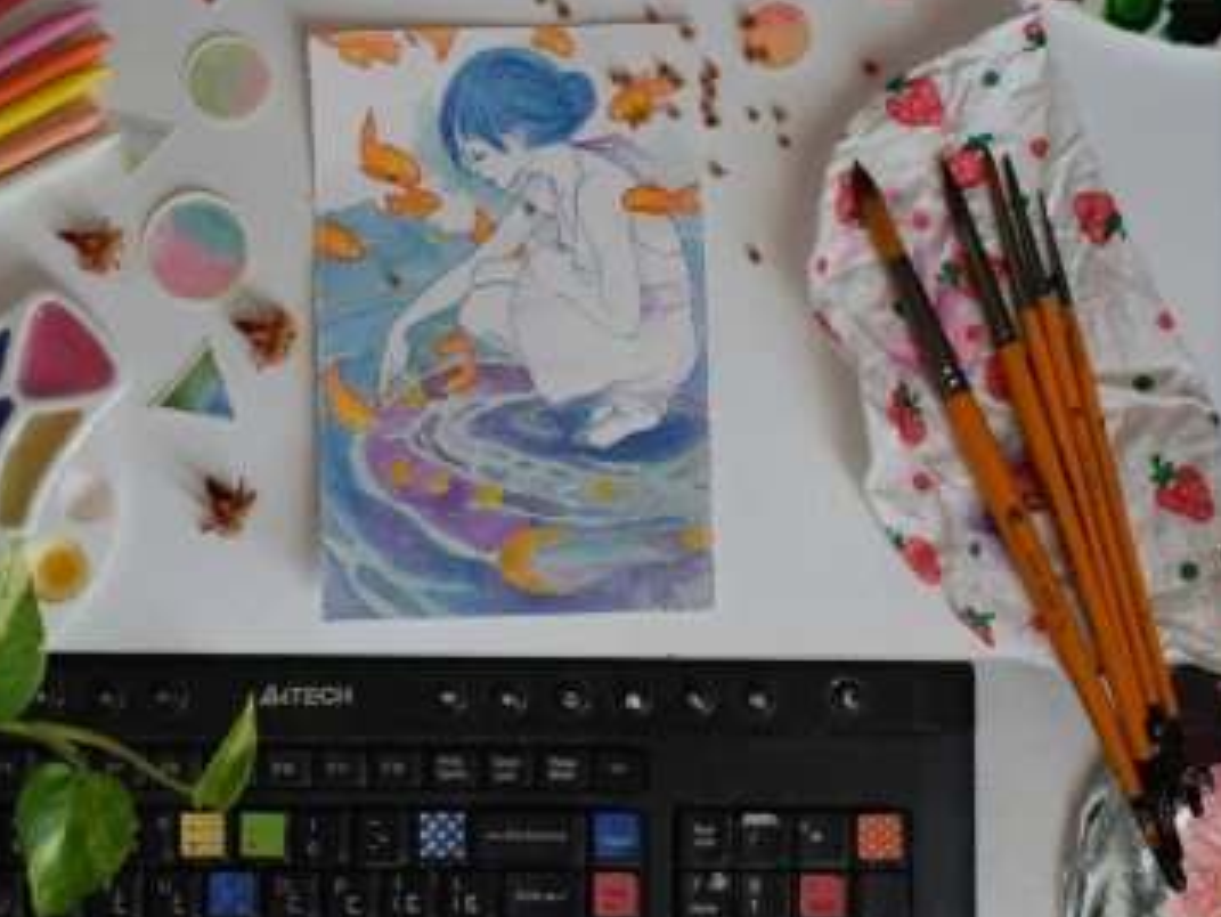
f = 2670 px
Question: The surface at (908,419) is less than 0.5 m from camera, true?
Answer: No.

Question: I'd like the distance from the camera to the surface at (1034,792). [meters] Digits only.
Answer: 0.911

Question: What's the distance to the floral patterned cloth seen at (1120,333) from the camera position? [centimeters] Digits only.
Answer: 90.1

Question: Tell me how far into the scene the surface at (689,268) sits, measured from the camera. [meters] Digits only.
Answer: 0.899

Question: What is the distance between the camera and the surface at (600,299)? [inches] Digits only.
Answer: 35.3

